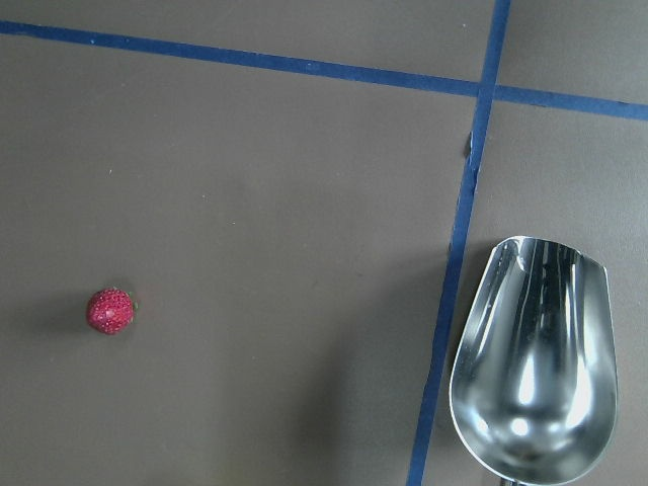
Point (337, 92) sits 32.4 centimetres from the camera.
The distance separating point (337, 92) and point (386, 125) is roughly 4.1 centimetres.
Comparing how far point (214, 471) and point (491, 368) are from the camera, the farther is point (214, 471).
